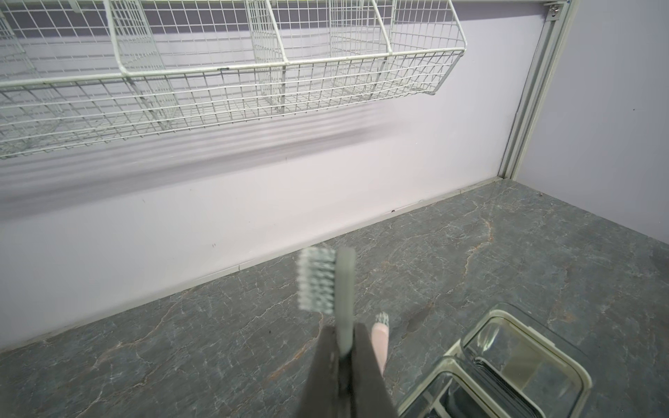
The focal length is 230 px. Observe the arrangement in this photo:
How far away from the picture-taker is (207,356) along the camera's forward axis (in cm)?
30.6

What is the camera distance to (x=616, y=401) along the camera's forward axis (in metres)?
0.248

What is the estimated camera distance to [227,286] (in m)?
0.397

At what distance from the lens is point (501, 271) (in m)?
0.394

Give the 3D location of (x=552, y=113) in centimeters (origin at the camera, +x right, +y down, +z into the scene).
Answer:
(52.7, -21.3, 57.4)

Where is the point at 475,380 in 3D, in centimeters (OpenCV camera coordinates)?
(10.8, 12.8, 18.4)

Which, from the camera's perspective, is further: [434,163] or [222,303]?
[434,163]

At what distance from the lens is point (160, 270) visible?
0.402m

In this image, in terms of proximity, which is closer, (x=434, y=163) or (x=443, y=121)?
(x=443, y=121)

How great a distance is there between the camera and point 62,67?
262 mm

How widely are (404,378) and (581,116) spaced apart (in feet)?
2.160

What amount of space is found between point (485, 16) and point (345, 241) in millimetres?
501

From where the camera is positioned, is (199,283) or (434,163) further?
(434,163)

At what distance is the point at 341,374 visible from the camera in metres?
0.077

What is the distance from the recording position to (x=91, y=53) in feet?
0.878

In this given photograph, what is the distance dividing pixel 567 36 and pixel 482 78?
20.4 cm

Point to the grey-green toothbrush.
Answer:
(345, 282)

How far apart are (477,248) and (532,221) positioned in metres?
0.165
